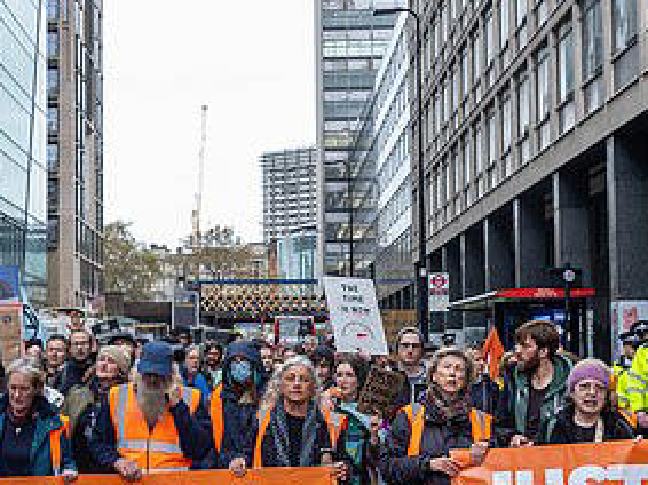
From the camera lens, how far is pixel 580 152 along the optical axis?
1333 inches

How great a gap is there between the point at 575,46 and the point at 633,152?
473 cm

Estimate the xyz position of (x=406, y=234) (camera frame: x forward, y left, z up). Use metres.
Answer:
(73.26, -4.63, 0.44)

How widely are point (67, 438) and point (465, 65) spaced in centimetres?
4755

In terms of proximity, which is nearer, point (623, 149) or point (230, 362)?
point (230, 362)

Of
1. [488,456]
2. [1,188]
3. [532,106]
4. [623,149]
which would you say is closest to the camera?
[488,456]

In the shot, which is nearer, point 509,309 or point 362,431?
point 362,431

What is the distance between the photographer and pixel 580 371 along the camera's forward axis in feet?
22.2

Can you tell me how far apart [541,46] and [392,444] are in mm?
33450

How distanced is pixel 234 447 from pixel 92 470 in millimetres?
870

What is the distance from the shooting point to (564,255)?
117ft

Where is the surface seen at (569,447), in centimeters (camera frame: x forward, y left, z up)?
(679, -128, -107)

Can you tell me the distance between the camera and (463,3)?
177ft

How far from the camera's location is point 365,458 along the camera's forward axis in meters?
7.69

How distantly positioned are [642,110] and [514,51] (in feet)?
50.1

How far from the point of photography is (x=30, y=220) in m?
75.6

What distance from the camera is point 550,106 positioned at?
3778 cm

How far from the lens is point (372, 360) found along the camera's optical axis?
15212 millimetres

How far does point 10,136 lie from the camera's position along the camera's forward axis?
68400 millimetres

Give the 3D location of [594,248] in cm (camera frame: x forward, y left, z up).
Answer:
(4192, -863, -20)

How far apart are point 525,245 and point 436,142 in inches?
816

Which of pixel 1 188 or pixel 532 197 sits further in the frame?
pixel 1 188

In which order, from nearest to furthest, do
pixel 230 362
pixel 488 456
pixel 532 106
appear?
pixel 488 456, pixel 230 362, pixel 532 106
